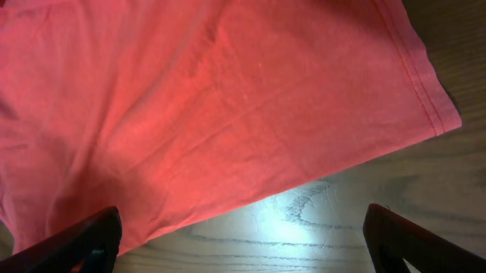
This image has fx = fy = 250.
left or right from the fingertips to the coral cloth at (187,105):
left
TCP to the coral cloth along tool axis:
0.19m
